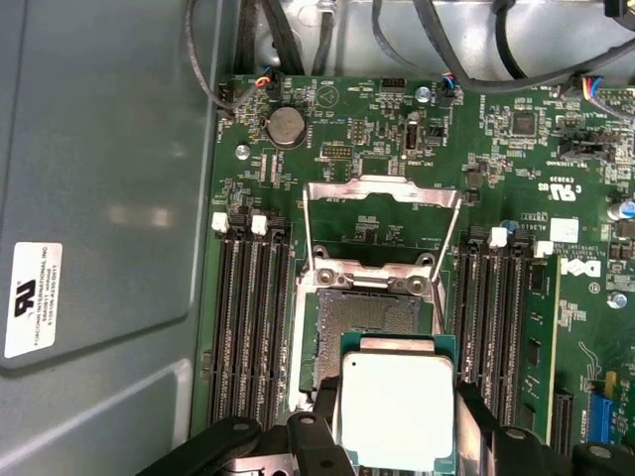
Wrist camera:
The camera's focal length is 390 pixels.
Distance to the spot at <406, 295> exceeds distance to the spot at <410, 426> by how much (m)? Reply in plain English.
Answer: Something like 0.059m.
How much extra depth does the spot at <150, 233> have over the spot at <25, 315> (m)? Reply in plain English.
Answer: Looks like 0.059m.
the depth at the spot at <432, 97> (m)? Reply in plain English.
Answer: It's 0.203m away.
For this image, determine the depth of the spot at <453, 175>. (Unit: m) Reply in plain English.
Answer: Its depth is about 0.200m.
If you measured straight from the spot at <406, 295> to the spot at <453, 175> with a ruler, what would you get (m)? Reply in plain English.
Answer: They're about 0.066m apart.
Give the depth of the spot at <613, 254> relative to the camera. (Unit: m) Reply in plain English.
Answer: Roughly 0.189m from the viewpoint.
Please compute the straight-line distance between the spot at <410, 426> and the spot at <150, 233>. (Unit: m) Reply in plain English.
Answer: My estimate is 0.126m.
